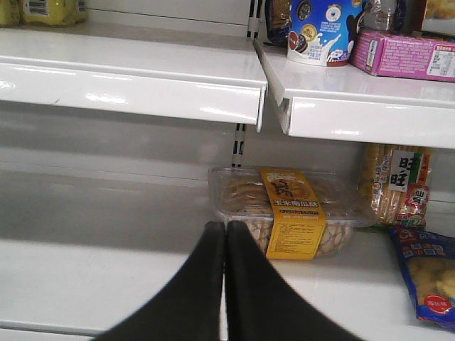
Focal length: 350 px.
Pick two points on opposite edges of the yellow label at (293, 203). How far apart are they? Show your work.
Physical span ≈ 15.4 cm
Endpoints: (290, 169), (298, 259)
Span in pixels = sqrt((298 - 290)^2 + (259 - 169)^2) = 90 px
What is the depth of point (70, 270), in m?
0.48
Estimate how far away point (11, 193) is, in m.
0.64
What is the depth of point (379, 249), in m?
0.58
